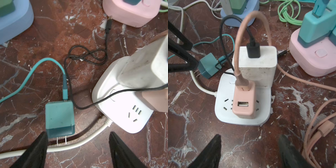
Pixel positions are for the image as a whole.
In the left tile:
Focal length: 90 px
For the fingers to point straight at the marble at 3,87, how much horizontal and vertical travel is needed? 0.115 meters to the left, then 0.018 meters up
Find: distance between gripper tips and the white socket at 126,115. 0.093 meters
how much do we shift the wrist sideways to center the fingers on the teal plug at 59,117 0.025 meters to the left
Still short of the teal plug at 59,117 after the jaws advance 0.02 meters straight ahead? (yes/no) yes
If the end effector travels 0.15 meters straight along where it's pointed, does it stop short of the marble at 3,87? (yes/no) no
